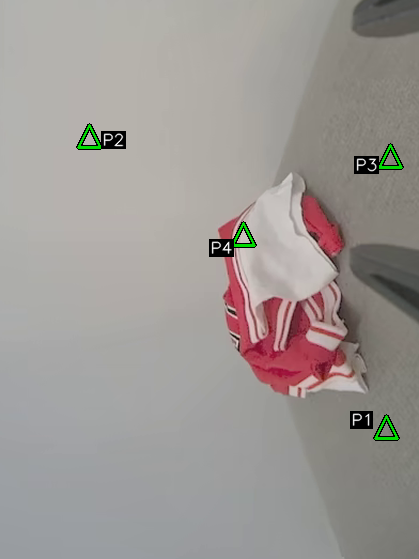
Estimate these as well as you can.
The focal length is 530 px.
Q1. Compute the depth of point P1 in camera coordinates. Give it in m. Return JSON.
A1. {"estimate_m": 0.428}

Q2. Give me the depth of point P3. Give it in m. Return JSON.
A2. {"estimate_m": 0.364}

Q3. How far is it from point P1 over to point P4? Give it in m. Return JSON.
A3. {"estimate_m": 0.201}

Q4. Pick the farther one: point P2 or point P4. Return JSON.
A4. {"estimate": "point P2"}

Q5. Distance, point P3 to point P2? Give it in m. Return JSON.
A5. {"estimate_m": 0.409}

